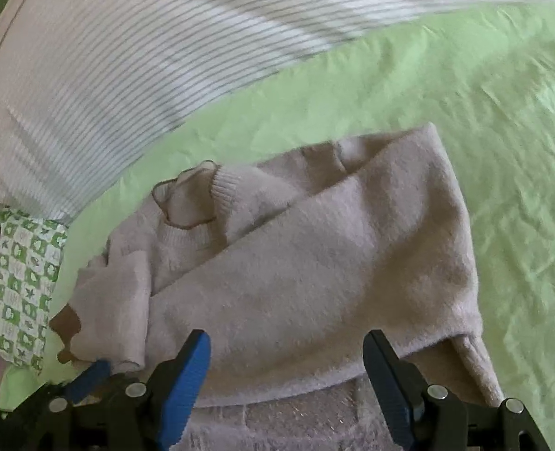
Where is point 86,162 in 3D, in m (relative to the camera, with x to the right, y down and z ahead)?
(-0.301, -0.109, 0.375)

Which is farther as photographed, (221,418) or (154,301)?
(154,301)

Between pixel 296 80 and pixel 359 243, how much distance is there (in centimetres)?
21.3

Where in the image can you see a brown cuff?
[68,323]

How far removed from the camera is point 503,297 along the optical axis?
0.409 feet

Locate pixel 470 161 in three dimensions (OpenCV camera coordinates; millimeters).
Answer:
(141, -52, 174)

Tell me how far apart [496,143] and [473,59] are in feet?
0.40

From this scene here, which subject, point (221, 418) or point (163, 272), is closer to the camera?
point (221, 418)

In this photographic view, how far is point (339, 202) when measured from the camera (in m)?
0.21

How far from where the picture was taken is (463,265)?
14.1cm

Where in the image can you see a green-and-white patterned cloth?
[19, 288]

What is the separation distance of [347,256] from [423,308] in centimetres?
6.4

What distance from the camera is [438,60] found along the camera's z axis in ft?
0.74

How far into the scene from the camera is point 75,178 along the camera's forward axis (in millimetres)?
394

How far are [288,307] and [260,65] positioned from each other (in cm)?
28.4

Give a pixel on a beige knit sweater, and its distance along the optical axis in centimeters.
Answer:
[312,279], 19.5 centimeters

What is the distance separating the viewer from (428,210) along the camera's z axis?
172 mm

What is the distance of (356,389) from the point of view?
0.14 metres

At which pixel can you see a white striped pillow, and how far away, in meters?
(149, 46), 0.262 meters

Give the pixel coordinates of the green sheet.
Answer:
(545, 186)

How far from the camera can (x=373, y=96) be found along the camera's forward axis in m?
0.25

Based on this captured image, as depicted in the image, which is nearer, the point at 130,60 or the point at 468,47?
the point at 468,47
